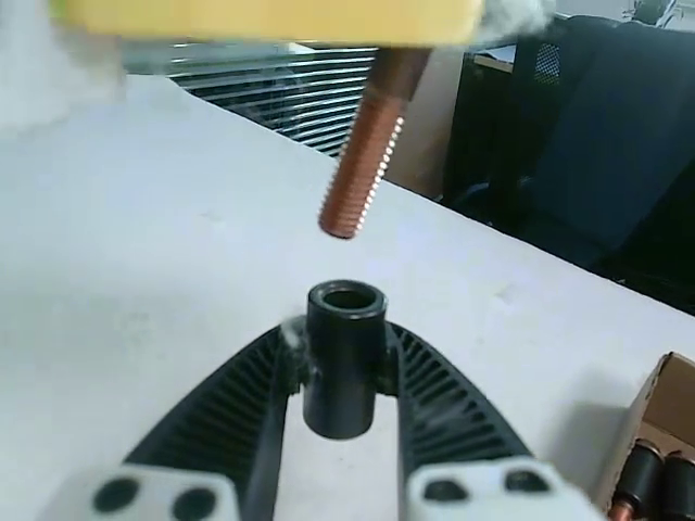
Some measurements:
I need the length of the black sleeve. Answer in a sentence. In the real world, the longest dimension of the black sleeve is about 4.1 centimetres.
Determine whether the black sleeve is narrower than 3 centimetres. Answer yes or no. Yes
